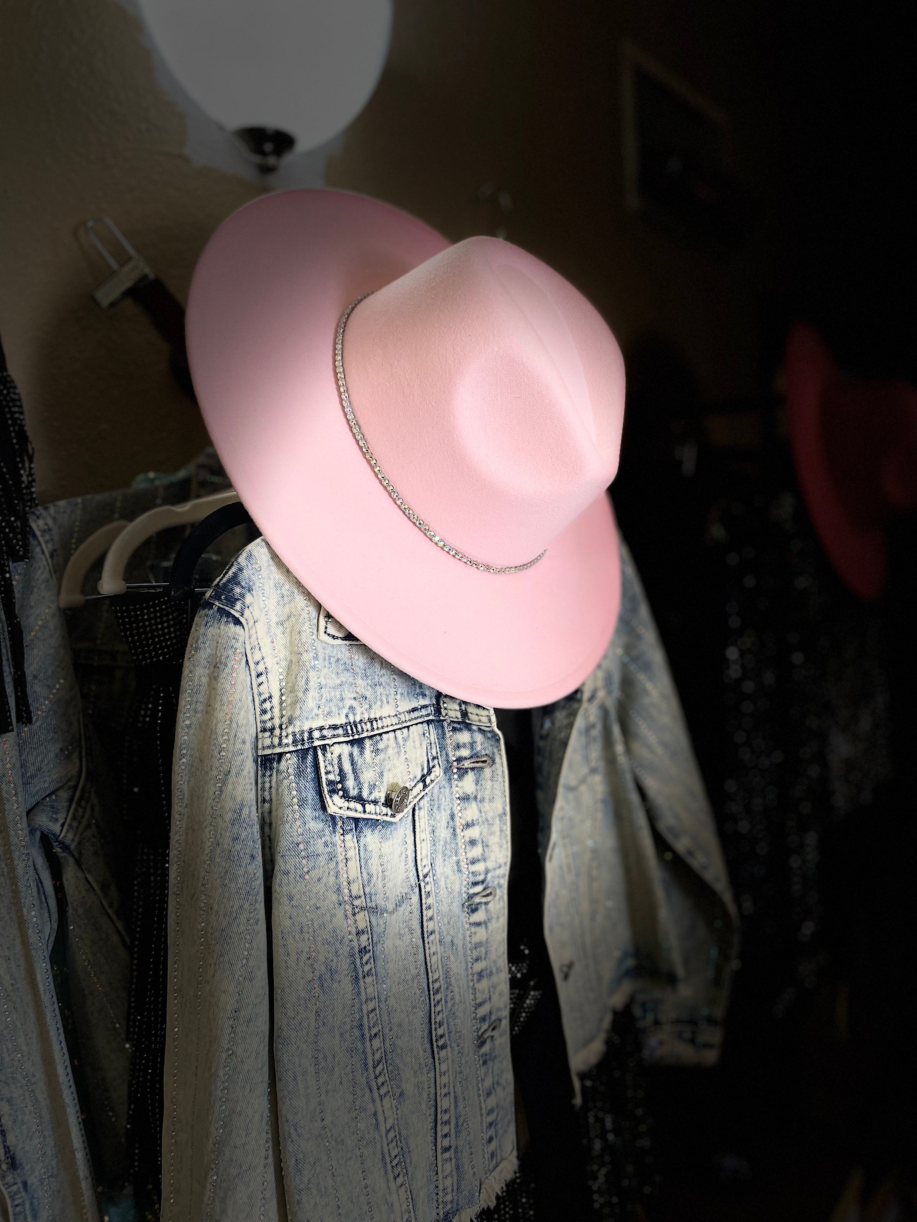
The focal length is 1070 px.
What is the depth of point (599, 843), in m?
1.00
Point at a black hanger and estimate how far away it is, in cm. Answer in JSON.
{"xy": [202, 544], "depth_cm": 71.2}
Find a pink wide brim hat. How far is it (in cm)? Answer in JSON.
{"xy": [340, 491], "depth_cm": 71.6}
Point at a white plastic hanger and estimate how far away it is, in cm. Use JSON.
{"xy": [149, 530], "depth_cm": 74.6}
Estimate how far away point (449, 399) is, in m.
0.69
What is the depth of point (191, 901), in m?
0.67
